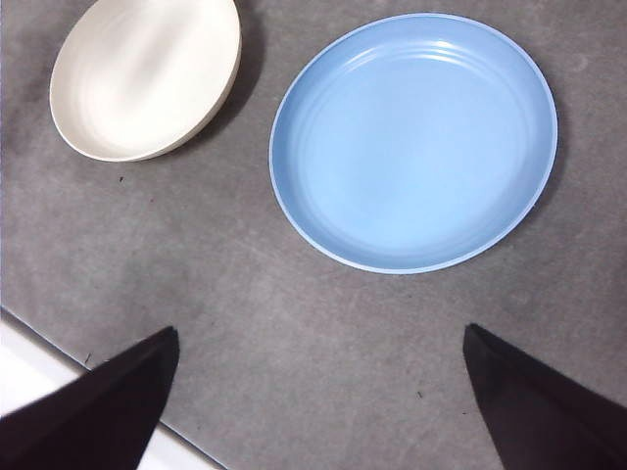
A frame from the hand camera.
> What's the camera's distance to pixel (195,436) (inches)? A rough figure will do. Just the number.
13
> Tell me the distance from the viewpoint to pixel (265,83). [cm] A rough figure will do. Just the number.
39
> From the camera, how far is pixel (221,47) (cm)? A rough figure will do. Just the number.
40
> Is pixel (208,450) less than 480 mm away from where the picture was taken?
Yes
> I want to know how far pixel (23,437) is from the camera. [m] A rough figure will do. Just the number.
0.07
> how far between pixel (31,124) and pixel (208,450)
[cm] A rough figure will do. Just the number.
38
